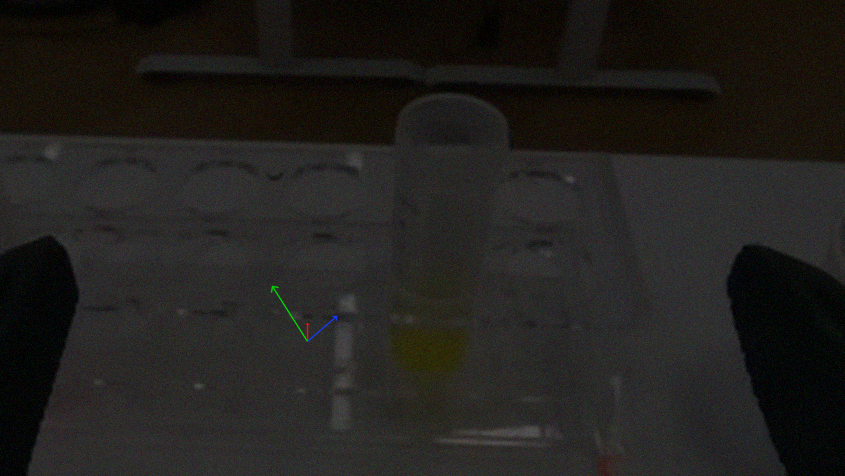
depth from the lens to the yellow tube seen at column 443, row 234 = 23.8 centimetres
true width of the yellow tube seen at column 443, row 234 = 2.6 centimetres
